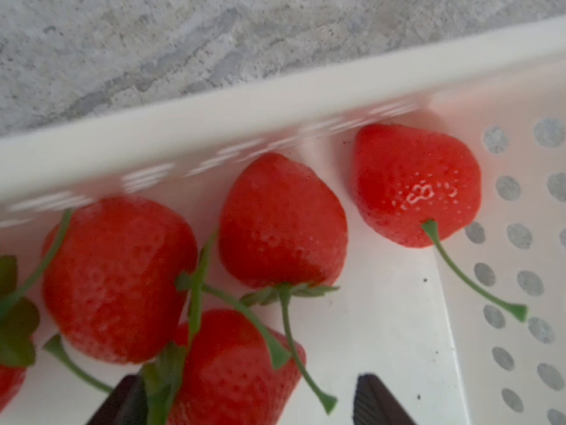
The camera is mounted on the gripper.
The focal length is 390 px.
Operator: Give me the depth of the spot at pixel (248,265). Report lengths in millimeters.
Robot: 109 mm
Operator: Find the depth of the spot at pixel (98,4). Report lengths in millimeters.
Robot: 113 mm
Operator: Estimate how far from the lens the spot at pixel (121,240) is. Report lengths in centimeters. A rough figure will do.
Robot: 9 cm
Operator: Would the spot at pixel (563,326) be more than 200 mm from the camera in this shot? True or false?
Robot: false
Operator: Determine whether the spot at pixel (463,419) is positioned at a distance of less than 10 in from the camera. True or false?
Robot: true
